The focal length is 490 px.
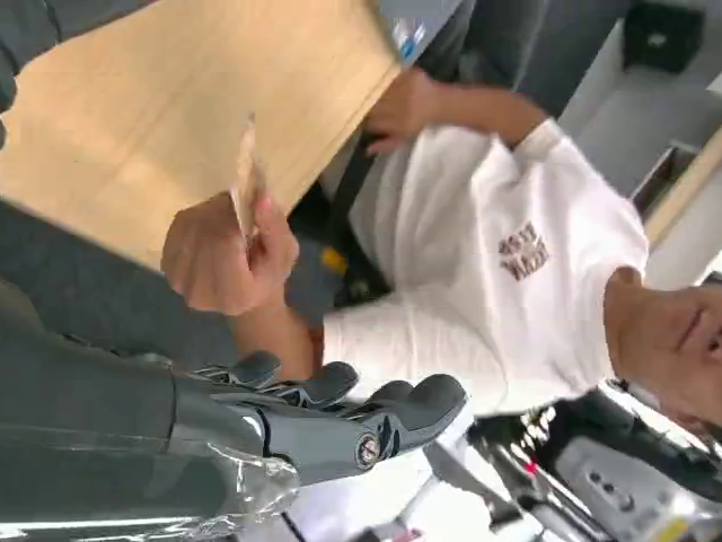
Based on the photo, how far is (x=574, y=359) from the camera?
2.263 ft

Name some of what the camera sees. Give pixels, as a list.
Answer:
- thin pale card (246, 186)

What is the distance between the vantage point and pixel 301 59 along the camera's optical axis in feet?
1.664

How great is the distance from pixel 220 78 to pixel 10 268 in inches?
36.21

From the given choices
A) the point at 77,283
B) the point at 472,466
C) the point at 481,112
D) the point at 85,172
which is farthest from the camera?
the point at 472,466

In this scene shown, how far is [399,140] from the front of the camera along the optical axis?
745 mm

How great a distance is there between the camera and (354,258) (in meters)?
0.849

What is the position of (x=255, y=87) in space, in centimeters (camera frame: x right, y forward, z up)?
(-10.7, 48.5, 18.5)

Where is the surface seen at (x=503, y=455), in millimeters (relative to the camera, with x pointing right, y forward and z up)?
(481, 1697, -628)

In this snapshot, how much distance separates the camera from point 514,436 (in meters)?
1.681

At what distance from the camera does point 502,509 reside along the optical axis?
2836 millimetres

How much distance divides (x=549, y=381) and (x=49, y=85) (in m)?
0.673

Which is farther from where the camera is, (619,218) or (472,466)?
(472,466)

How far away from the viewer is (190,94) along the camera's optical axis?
0.437 meters

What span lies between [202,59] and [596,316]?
1.891 feet

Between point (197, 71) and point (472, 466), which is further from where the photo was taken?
point (472, 466)

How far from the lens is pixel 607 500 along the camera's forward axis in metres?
1.508

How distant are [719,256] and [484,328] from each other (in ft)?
8.933
